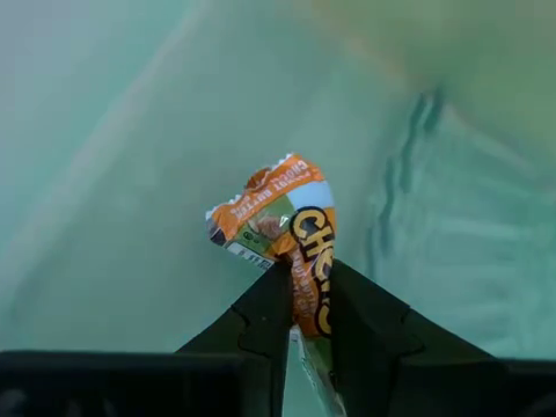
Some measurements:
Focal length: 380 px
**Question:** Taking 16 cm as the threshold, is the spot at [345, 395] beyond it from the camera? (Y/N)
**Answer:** N

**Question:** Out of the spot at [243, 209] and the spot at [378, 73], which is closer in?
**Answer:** The spot at [243, 209]

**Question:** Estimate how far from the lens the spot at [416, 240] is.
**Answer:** 14.1 cm

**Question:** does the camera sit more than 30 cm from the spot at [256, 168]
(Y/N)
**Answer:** N

